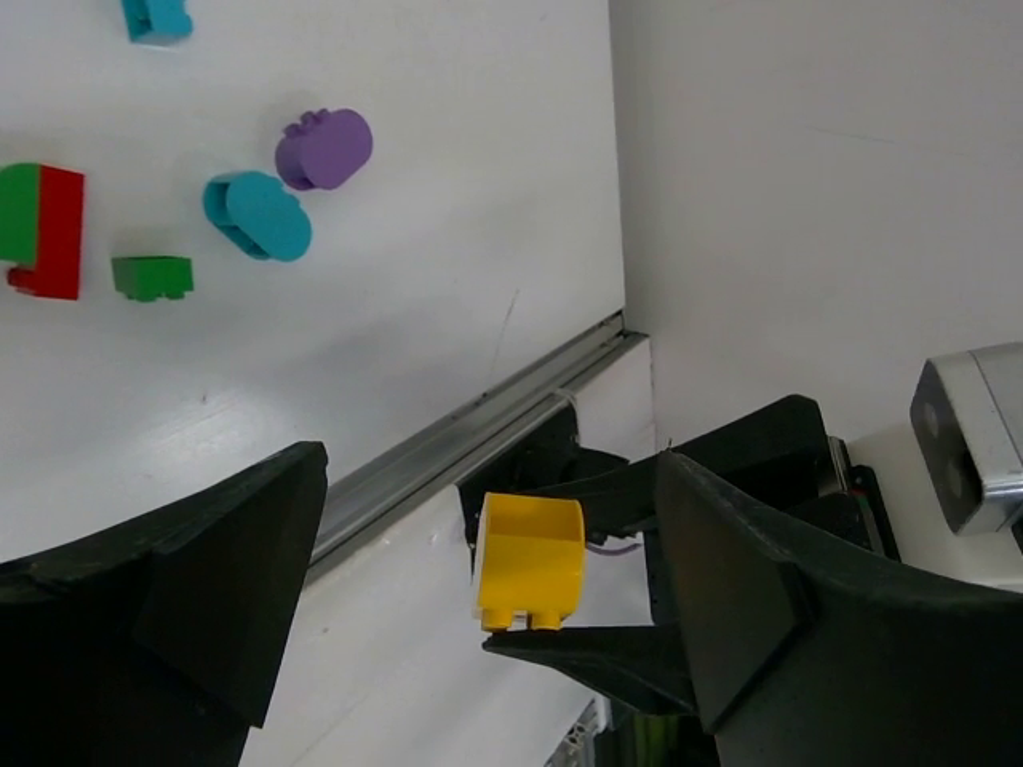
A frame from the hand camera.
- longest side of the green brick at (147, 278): 41 mm
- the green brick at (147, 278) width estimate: 24 mm
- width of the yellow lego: 35 mm
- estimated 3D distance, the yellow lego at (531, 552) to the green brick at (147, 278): 273 mm
